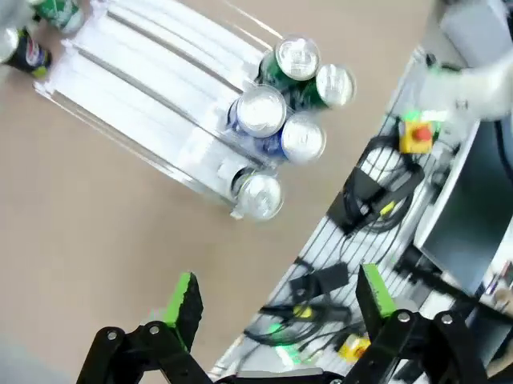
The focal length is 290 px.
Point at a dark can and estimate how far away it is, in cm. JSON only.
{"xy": [300, 142], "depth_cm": 30.0}
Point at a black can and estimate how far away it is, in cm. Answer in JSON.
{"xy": [27, 56], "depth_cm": 26.8}
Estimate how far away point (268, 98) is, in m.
0.287
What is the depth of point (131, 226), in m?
0.411
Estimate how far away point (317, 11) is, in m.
0.423
